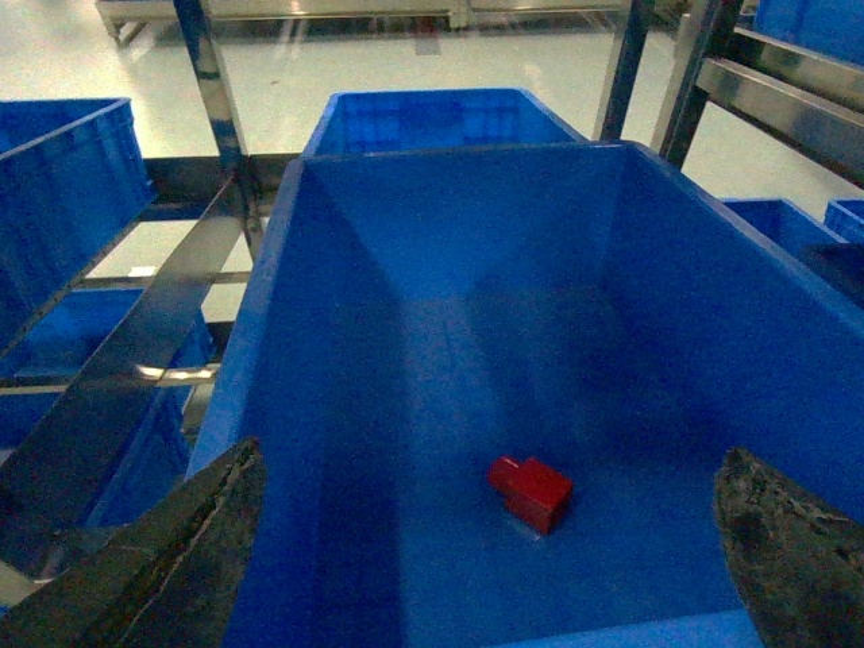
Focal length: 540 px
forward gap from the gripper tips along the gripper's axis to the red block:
7.7 inches
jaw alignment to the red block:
right: 2.2 inches and down: 8.3 inches
